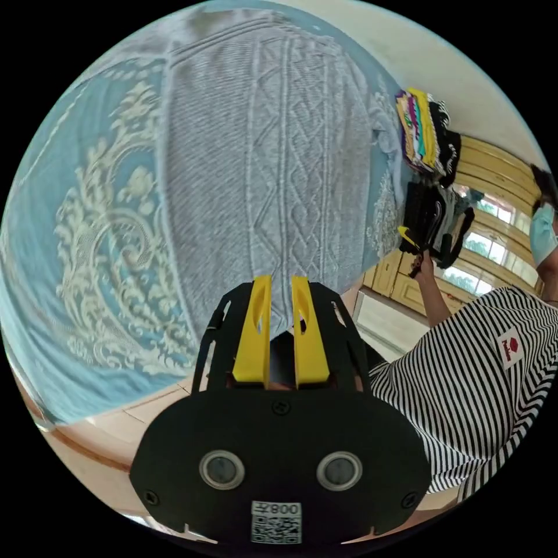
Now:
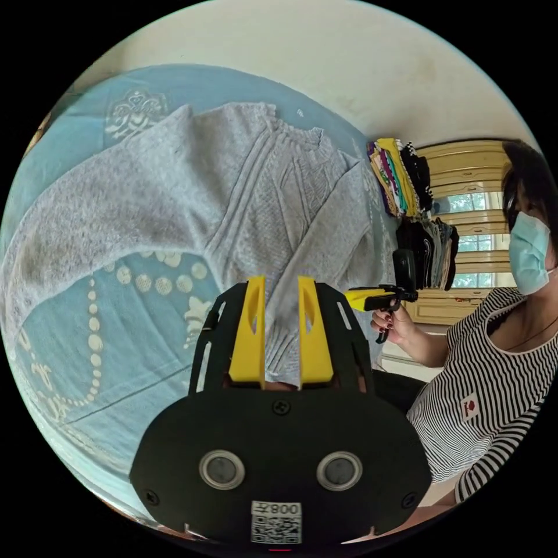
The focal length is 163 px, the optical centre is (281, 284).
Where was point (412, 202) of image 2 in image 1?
[431, 150]
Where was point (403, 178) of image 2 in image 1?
[426, 125]
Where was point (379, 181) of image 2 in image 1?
[401, 122]
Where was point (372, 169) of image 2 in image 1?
[396, 109]
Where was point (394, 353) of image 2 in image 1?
[369, 329]
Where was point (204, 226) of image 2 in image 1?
out of view
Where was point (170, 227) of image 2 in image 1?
out of view
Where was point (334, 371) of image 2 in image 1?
on the gripper
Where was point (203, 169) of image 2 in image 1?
out of view
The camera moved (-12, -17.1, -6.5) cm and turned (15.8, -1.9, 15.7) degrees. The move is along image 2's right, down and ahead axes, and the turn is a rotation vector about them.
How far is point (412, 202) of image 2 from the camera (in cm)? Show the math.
Same point in image 1: (431, 150)
Lens distortion: too large to triangulate
Estimated depth ≈ 47.3 cm
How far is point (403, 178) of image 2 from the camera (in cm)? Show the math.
Same point in image 1: (426, 125)
Lens distortion: too large to triangulate
Estimated depth ≈ 44.4 cm
